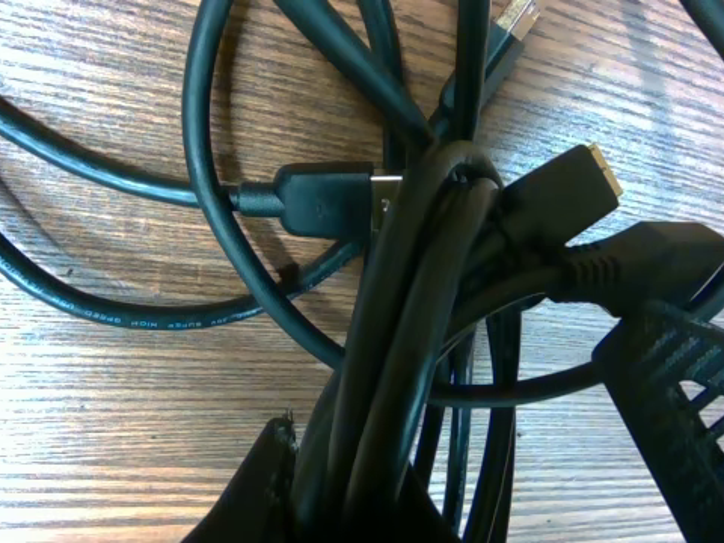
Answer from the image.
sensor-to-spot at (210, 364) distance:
13 centimetres
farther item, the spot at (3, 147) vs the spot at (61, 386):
the spot at (61, 386)
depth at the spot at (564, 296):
10 centimetres
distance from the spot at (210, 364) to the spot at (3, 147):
7 centimetres
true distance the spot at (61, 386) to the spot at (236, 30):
10 centimetres
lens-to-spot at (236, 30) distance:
10 centimetres
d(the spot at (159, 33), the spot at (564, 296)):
10 centimetres
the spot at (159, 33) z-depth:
10 centimetres
